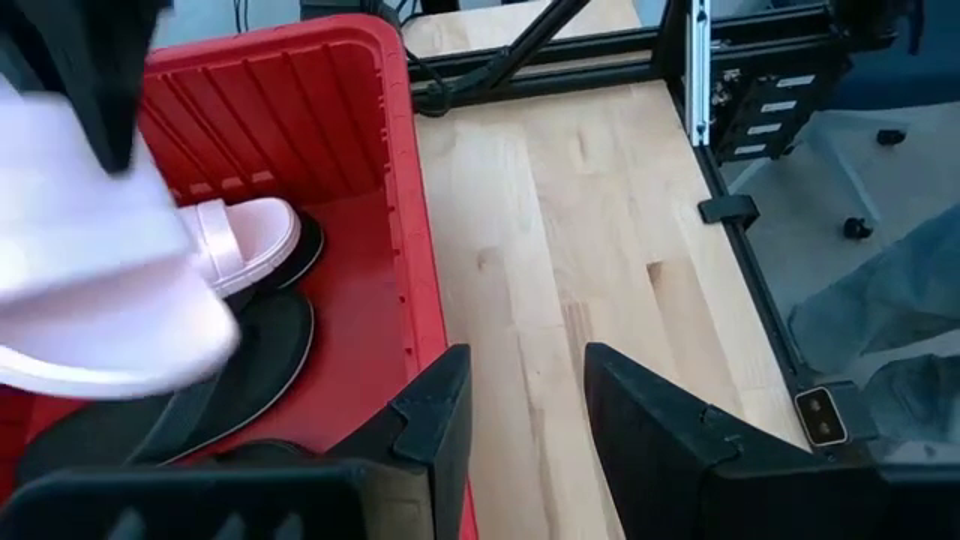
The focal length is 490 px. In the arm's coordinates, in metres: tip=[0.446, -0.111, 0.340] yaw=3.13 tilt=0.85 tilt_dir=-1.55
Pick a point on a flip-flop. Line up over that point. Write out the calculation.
Flip-flop: pixel (258, 239)
Going straight down, the gripper lands at: (510, 492)
Error right in the image ≈ -0.229 m
Error up in the image ≈ 0.208 m
Image right, in the arm's axes = (cos(yaw), sin(yaw)) = (cos(3.13), sin(3.13)) = (-1.000, 0.012)
Image up, in the arm's axes = (-sin(yaw), cos(yaw)) = (-0.012, -1.000)
Move = error right × image right + error up × image up = -0.229 × (-1.000, 0.012) + 0.208 × (-0.012, -1.000) = (0.227, -0.211) m
New position = tip + move = (0.446, -0.111) + (0.227, -0.211) = (0.673, -0.322) m
Length of the move = √(0.227² + (-0.211)²) = 0.310 m
Lined up already (within 0.02 m)? 0.310 ≥ 0.02, so no
